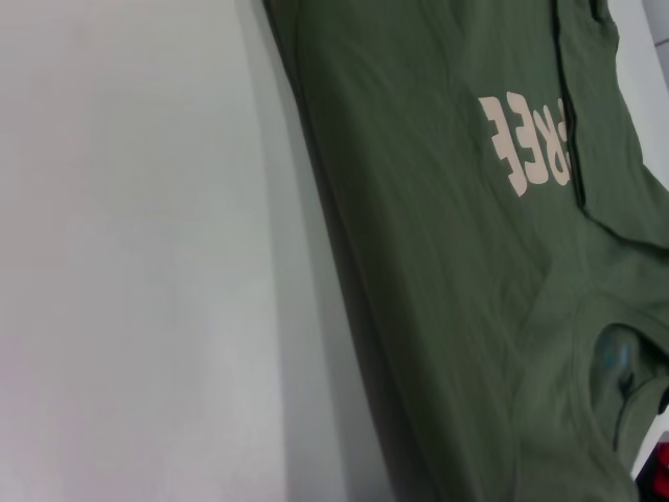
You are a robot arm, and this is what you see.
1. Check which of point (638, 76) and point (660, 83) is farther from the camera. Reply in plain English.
Given point (638, 76) and point (660, 83), the farther one from the lens is point (660, 83).
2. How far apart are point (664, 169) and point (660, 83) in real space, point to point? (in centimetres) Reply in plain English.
Measured in 3D, the distance from point (664, 169) to point (660, 83) is 17.3 cm.
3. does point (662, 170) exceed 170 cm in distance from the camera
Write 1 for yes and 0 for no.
0
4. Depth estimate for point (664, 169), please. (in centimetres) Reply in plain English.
The camera is separated from point (664, 169) by 68.7 cm.
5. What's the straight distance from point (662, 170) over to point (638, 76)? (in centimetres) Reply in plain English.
The straight-line distance between point (662, 170) and point (638, 76) is 10.4 cm.
